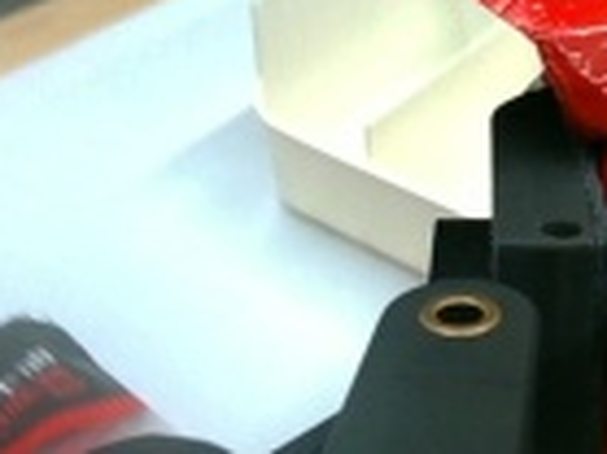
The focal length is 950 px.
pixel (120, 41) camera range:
51.8 cm
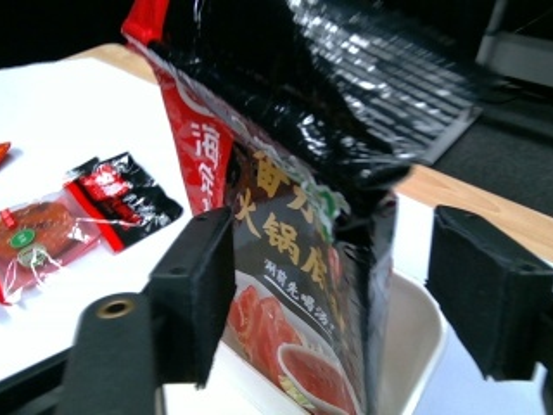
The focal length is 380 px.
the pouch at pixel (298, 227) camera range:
12.2 cm
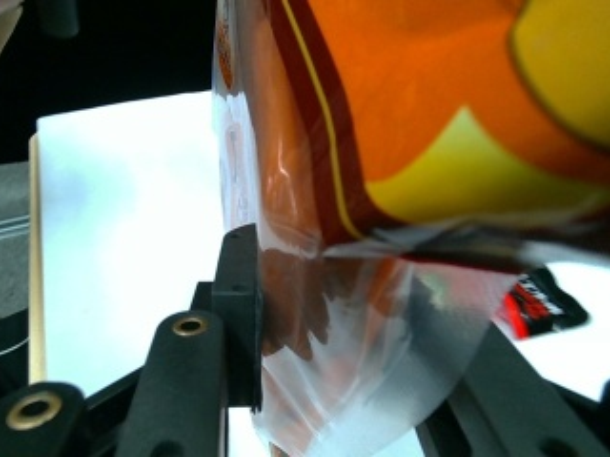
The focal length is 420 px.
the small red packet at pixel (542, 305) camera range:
31.9 cm
